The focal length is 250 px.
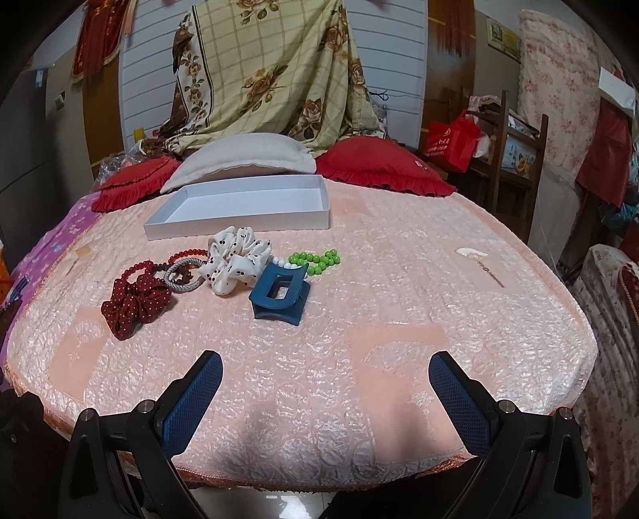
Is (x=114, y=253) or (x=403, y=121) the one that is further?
(x=403, y=121)

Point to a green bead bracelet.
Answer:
[316, 260]

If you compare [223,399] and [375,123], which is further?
[375,123]

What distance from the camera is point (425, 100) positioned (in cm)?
101.7

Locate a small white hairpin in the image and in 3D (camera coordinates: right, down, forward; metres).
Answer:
(477, 260), at (0.252, -0.038, 0.340)

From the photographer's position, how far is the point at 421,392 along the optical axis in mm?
181

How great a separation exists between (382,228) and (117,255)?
0.48 m

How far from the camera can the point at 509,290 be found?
284mm

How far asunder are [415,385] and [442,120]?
1.51 m

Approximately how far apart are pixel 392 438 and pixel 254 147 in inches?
25.58

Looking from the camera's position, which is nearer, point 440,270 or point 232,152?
point 440,270

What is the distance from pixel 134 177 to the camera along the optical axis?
0.51 m

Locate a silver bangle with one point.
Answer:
[185,276]

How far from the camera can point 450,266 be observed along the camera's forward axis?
1.060ft

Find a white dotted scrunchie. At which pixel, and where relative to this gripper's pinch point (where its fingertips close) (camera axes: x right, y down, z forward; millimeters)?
[236, 260], offset (-91, -61, 120)

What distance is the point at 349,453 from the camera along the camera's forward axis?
146 mm

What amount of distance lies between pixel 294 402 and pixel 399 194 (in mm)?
521

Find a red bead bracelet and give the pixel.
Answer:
(136, 270)

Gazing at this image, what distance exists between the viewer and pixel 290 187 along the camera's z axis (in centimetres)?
53.2

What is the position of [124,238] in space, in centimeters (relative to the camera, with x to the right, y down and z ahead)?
(-39.9, -9.2, 37.4)

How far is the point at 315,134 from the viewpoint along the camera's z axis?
102.1 cm

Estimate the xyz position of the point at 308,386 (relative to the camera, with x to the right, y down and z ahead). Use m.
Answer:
(-0.010, 0.084, 0.188)

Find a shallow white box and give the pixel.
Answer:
[240, 222]
